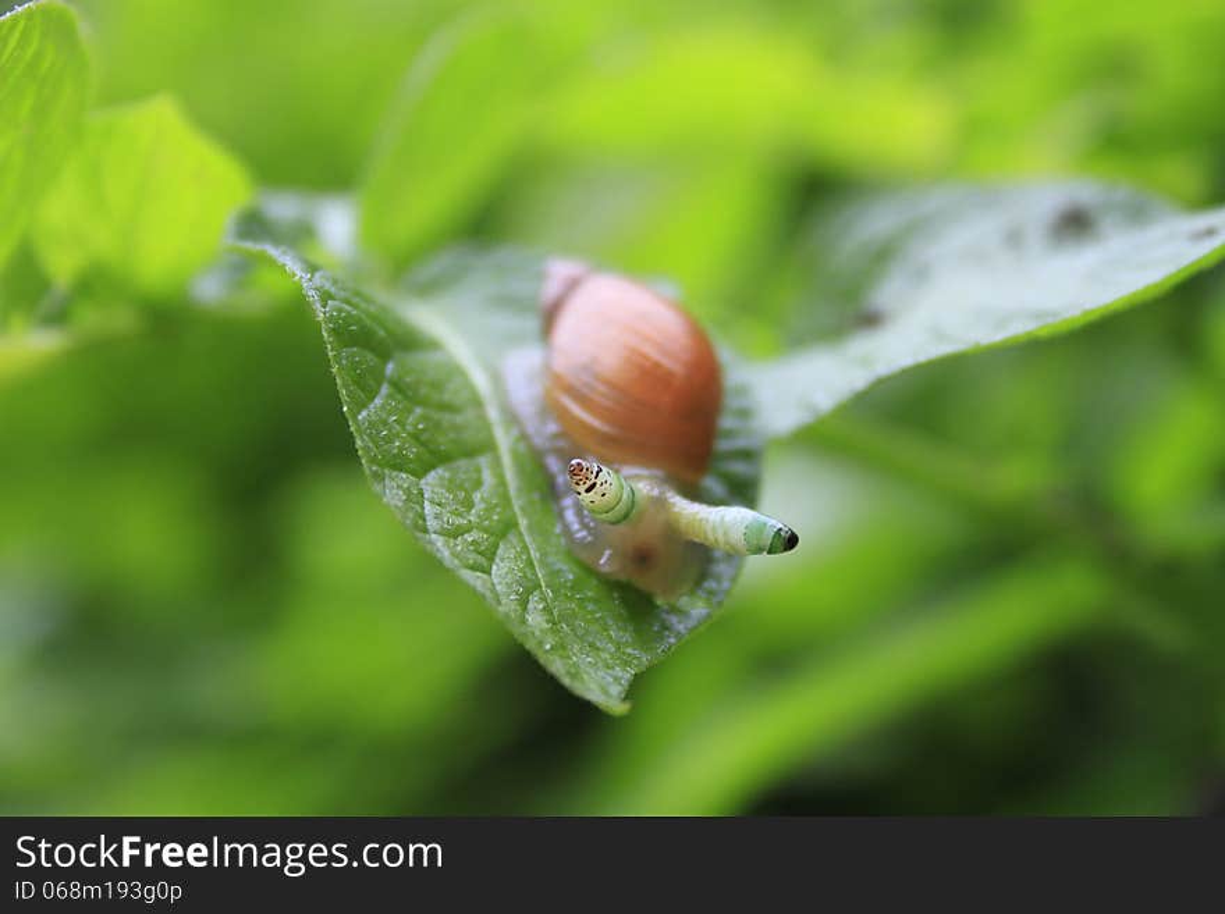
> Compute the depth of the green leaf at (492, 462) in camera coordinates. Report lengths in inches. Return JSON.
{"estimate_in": 3.5}
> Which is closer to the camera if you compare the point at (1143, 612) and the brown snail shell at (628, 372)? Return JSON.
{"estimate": "brown snail shell at (628, 372)"}
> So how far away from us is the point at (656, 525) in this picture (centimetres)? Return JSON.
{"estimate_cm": 8.8}
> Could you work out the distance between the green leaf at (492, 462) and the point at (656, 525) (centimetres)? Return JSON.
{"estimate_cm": 0.8}
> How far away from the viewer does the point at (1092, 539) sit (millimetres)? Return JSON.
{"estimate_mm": 116}
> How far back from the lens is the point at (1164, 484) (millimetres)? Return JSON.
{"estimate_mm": 116}
